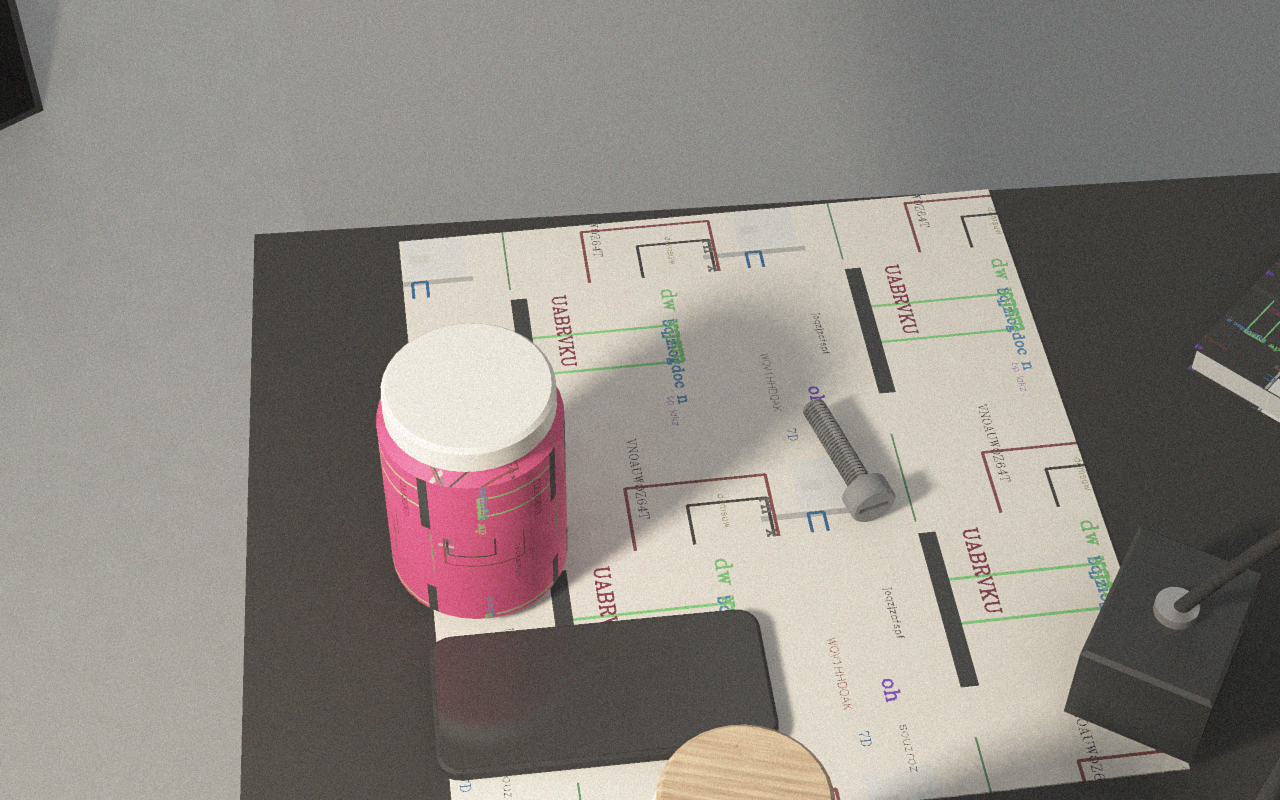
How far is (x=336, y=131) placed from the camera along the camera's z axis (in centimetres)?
159.0

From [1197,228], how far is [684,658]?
15.58 inches

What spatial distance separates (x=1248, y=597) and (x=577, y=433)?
32.4cm

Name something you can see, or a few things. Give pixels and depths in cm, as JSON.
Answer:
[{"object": "jar", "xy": [474, 470], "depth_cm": 91.7}]

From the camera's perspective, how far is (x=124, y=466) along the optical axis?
7.108 ft

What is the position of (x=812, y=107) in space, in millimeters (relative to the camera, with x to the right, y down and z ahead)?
(127, -215, 1617)

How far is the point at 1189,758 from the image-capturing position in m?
0.948

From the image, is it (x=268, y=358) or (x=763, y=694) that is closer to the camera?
(x=763, y=694)

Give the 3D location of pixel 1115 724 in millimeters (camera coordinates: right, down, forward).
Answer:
(206, 141, 956)

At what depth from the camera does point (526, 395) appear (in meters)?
0.928

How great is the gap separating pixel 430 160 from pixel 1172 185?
0.618m

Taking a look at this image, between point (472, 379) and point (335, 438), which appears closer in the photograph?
point (472, 379)

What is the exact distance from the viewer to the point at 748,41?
61.56 inches

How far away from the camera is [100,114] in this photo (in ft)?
8.214

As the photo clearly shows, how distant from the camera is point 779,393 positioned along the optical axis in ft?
3.575

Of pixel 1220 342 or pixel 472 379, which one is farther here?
pixel 1220 342

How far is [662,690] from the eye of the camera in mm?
965

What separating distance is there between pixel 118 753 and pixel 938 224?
1.079 meters
